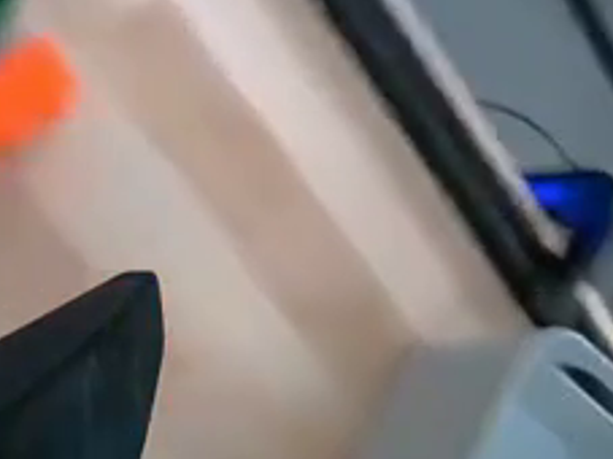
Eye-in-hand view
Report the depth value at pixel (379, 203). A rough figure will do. 382mm
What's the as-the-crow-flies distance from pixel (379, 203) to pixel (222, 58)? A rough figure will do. 93mm
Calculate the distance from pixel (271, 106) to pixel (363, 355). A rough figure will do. 110mm
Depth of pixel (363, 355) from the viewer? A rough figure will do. 374mm
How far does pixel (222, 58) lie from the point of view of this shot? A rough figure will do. 348mm
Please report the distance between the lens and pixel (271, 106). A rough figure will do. 357mm
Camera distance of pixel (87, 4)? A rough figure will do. 321mm
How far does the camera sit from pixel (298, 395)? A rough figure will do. 358mm
